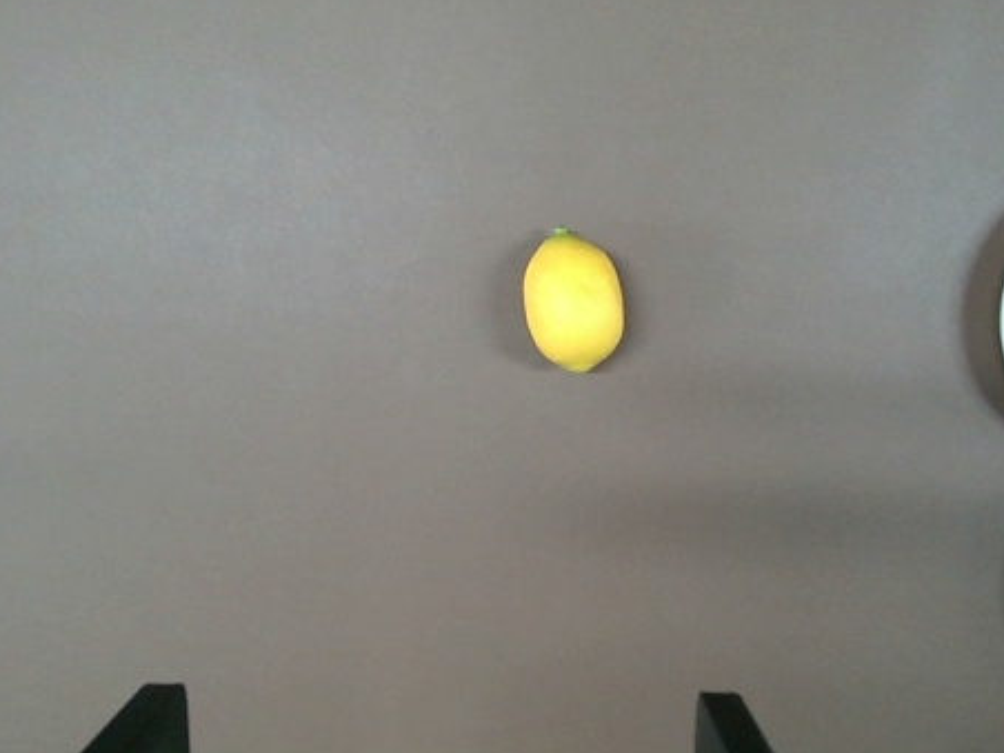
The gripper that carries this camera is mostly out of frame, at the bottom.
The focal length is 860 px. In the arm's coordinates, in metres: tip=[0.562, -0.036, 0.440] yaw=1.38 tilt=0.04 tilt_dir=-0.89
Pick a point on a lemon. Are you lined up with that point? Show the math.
Lemon: at (571, 278)
Where the gripper would land: (499, 424)
Offset right in the image ≈ 0.047 m
Offset up in the image ≈ 0.098 m
Image right, in the arm's axes = (cos(yaw), sin(yaw)) = (cos(1.38), sin(1.38)) = (0.190, 0.982)
Image up, in the arm's axes = (-sin(yaw), cos(yaw)) = (-0.982, 0.190)
Move = offset right * image right + offset up * image up = 0.047 * (0.190, 0.982) + 0.098 * (-0.982, 0.190) = (-0.087, 0.065) m
Goal = tip + move = (0.562, -0.036) + (-0.087, 0.065) = (0.475, 0.029) m
Length of the move = sqrt((-0.087)^2 + 0.065^2) = 0.109 m
Lined up (within 0.02 m)? 0.109 >= 0.02, so no
